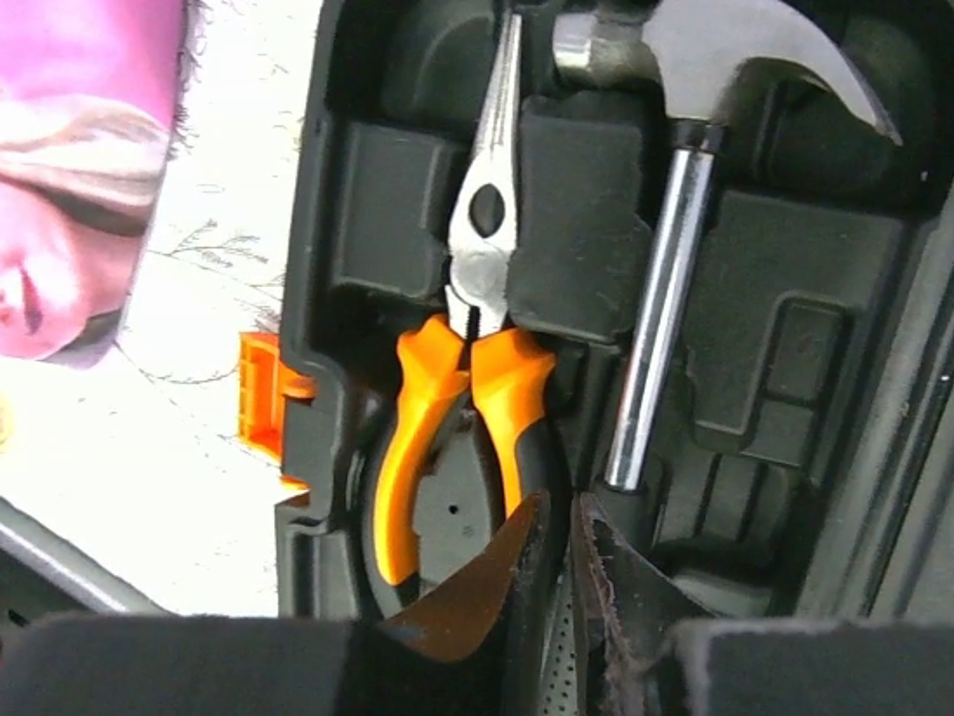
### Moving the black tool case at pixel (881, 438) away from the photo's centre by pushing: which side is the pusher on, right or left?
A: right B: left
B

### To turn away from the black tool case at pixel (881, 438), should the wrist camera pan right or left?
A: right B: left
B

